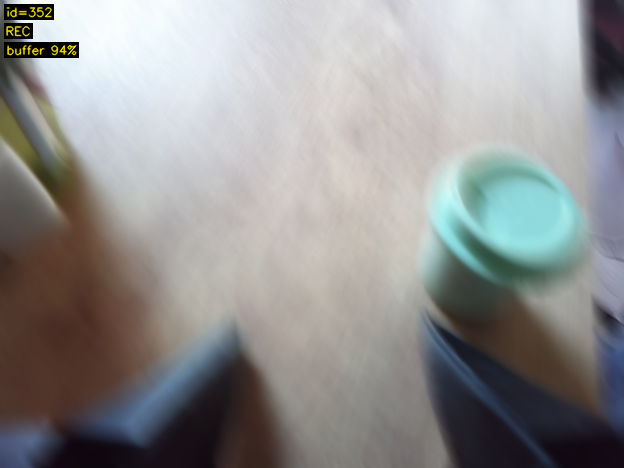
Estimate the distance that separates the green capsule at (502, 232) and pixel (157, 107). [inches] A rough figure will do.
About 5 inches apart.
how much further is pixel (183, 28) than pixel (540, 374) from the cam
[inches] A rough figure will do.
Close to 3 inches.
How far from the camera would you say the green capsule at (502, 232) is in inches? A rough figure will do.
About 4 inches from the camera.
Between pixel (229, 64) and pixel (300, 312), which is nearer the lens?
Pixel (300, 312) sits closer.
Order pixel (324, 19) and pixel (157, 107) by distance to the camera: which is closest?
Going with pixel (157, 107).
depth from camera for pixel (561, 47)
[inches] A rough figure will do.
The camera is 8 inches from pixel (561, 47).
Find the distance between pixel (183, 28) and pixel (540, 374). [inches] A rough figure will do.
Roughly 7 inches.
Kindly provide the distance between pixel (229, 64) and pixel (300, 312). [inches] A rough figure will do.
They're about 4 inches apart.
